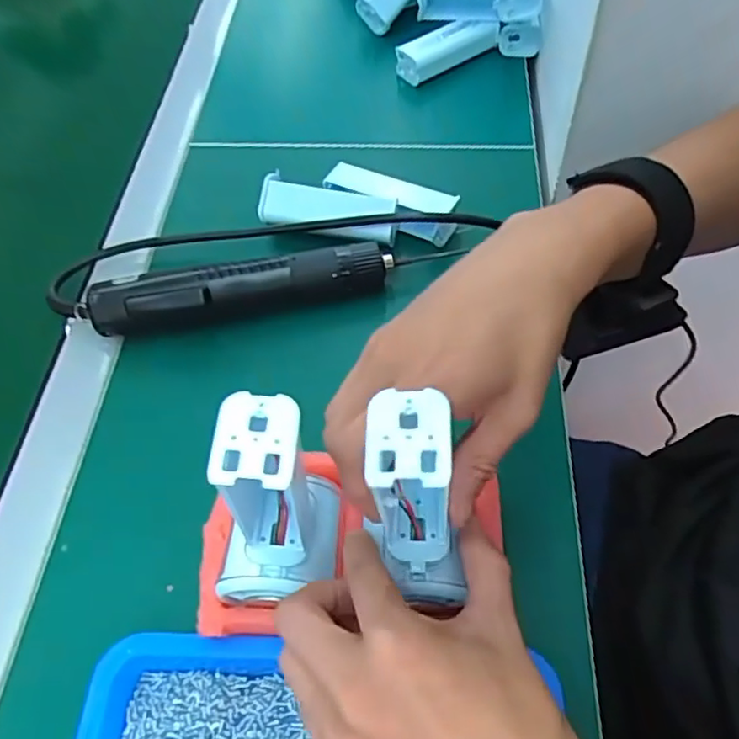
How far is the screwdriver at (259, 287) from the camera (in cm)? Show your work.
Opposite edges: (87, 312), (394, 267)
Physical span parallel to the image plane ≈ 20.9 cm
Span in the image = √((394 - 87)² + (312 - 267)²) = 310 px
Focal length ≈ 620 px
Distance from the camera = focal length × physical span / span in the image = 620 × 20.9 / 310 = 41.8 cm
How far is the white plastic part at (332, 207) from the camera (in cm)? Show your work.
Opposite edges: (258, 201), (396, 227)
Physical span parallel to the image plane ≈ 10.1 cm
Span in the image = √((396 - 258)² + (227 - 201)²) = 140 px
Distance from the camera = focal length × physical span / span in the image = 620 × 10.1 / 140 = 44.7 cm
